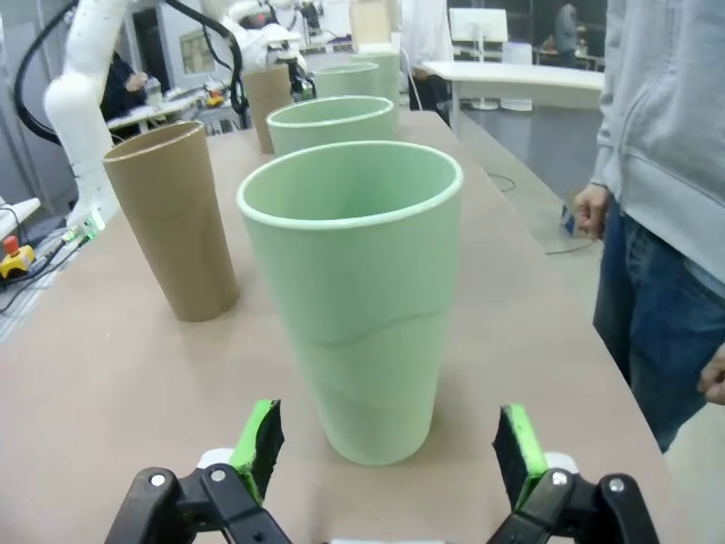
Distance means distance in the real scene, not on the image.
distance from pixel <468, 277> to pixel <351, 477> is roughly 21.5 centimeters
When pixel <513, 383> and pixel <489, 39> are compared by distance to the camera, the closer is pixel <513, 383>.
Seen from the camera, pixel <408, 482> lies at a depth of 20.9 centimeters.
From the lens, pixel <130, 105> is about 239.8 centimeters away.
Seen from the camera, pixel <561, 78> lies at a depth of 150.6 centimeters.
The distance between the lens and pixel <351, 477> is 21.5 centimeters.
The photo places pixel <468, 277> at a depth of 36.2 centimeters.
